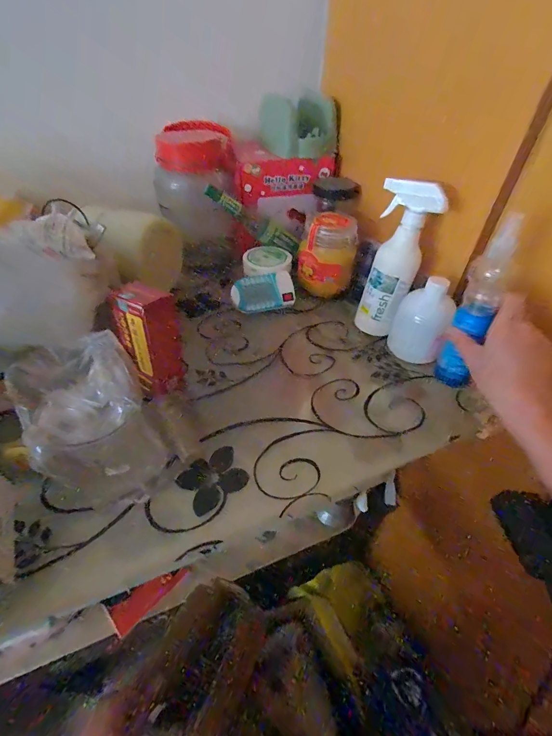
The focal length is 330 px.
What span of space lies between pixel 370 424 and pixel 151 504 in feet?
0.927

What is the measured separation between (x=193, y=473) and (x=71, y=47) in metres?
0.554

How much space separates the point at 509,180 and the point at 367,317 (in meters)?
0.243

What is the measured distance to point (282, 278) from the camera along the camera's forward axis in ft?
1.988

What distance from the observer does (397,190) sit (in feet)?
1.473

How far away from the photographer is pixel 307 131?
24.40 inches

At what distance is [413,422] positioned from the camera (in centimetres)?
43.4

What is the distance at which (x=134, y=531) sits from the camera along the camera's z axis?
1.137ft

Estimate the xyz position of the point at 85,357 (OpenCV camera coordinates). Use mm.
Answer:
(-213, -12, 366)

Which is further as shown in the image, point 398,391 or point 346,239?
point 346,239

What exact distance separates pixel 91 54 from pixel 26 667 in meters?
0.706

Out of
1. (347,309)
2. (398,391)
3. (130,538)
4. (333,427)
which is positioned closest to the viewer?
(130,538)

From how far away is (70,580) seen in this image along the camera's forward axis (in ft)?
1.051

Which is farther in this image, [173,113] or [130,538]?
[173,113]

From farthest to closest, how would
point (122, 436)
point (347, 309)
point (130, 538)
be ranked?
point (347, 309)
point (122, 436)
point (130, 538)

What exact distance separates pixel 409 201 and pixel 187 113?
466mm

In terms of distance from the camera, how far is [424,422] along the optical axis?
434 mm

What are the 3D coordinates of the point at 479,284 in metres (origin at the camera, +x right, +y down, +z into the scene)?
(0.229, -0.093, 0.367)

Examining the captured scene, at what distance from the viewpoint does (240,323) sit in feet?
1.951

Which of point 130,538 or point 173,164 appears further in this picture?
point 173,164

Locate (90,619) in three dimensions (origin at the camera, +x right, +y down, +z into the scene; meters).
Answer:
(-0.181, 0.246, 0.320)

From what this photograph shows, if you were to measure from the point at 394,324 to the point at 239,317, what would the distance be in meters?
0.268

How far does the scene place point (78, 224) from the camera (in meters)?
0.411
